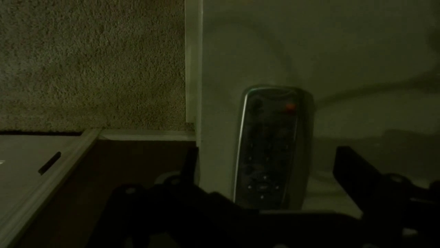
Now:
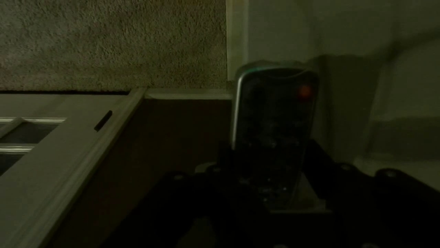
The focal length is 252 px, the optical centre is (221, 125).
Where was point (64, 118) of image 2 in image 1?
[2, 160]
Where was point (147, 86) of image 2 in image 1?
[103, 127]
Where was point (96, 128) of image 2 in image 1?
[40, 171]
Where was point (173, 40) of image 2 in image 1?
[132, 83]
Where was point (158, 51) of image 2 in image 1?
[116, 92]
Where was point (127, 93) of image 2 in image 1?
[79, 134]
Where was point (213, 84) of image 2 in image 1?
[171, 126]
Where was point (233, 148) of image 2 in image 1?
moved
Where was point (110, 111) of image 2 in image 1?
[58, 153]
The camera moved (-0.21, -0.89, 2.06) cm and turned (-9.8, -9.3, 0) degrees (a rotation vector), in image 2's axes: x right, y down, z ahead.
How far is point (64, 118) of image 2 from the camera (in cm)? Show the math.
In image 1: (2, 160)
Lens distortion: small
Corrected for the turn = (2, 160) rotated by (9.8, 9.3, 0) degrees = (67, 115)
Shift in x = 67 - 64 = 3 px, too small to triangulate
Estimated depth ~ 80.6 cm
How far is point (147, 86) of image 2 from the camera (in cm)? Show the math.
In image 1: (103, 127)
Lens distortion: small
Corrected for the turn = (103, 127) rotated by (9.8, 9.3, 0) degrees = (149, 85)
Shift in x = 149 - 147 = 2 px, too small to triangulate
Estimated depth ~ 97.5 cm
